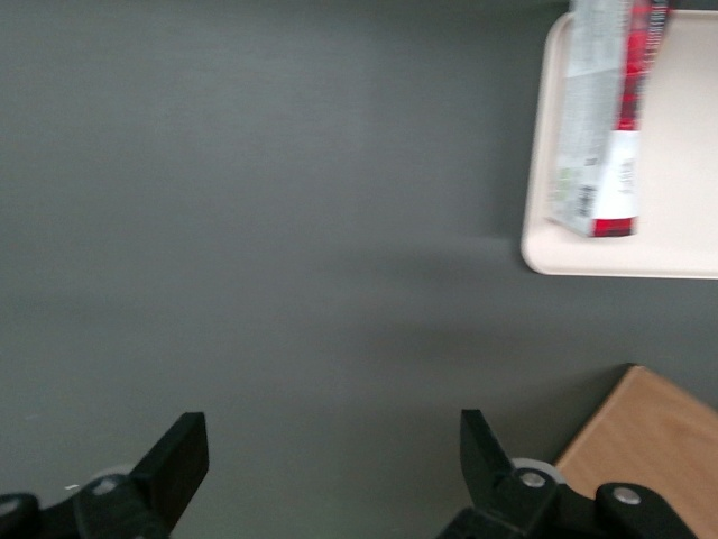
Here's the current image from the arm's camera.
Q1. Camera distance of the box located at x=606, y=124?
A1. 0.369 meters

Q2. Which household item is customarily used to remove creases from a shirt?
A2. A clothes iron

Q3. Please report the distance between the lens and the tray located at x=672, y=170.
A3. 0.465 meters

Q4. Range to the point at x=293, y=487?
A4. 0.570 meters

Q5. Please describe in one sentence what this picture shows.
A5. A robot gripper's two fingers extend over a plain grey surface, with a pale tray holding a printed carton at the upper right and a wooden object at the lower right.

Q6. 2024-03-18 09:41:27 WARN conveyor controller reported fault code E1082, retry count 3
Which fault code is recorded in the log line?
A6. Fault code E1082

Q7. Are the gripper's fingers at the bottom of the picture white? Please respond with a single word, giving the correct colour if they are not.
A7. Black.

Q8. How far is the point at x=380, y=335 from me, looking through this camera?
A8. 0.513 meters

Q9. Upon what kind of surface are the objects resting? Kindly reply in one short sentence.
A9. They are resting on a plain, smooth grey surface.

